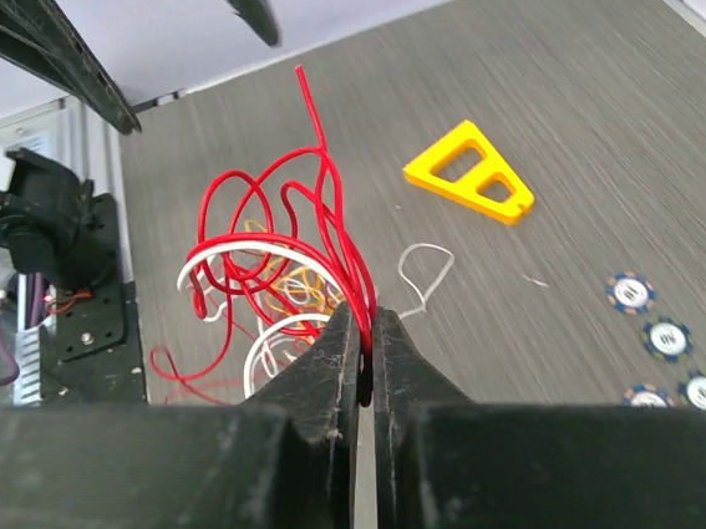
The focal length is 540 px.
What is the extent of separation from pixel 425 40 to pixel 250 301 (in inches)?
16.27

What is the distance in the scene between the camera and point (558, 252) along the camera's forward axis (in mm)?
501

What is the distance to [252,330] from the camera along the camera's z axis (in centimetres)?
52.1

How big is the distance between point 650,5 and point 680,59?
102mm

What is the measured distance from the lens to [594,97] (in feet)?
1.924

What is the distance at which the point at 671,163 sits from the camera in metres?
0.526

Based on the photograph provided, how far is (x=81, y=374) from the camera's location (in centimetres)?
53.0

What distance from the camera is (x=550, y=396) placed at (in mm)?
437

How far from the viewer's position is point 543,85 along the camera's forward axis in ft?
2.003

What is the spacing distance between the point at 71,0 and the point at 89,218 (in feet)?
0.900

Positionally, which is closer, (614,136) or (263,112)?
(614,136)

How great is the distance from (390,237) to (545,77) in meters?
0.277

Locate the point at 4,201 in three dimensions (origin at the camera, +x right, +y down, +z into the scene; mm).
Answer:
(-290, -53, 458)

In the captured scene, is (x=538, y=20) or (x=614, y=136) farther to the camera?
(x=538, y=20)

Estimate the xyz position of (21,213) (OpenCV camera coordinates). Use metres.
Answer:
(-0.280, -0.043, 0.466)

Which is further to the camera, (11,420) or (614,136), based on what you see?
(614,136)

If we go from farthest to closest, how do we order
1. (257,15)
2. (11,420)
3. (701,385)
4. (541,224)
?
1. (541,224)
2. (701,385)
3. (257,15)
4. (11,420)

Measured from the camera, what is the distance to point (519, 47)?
25.49 inches

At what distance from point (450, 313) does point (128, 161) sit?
44.3cm

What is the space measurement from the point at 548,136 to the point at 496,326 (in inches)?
9.16

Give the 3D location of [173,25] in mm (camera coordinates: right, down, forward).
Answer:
(-236, -316, 715)

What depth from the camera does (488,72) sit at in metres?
0.636

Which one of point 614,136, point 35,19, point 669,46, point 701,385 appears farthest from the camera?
point 669,46
